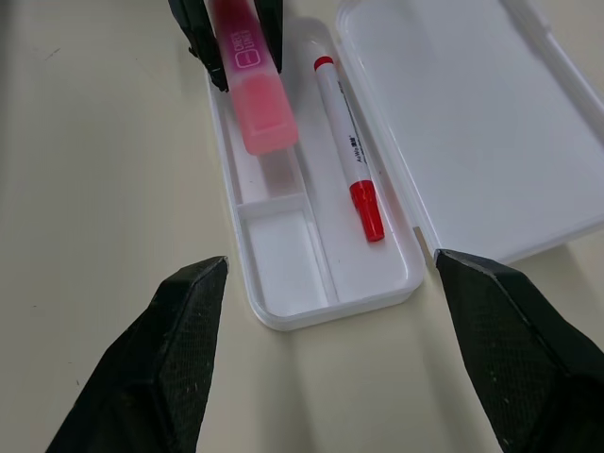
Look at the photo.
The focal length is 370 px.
Query: Find the distance between the red marker and the camera.
Result: Around 20.9 centimeters
Query: Can you estimate how wide the red marker actually is?
Result: Around 1.3 centimeters
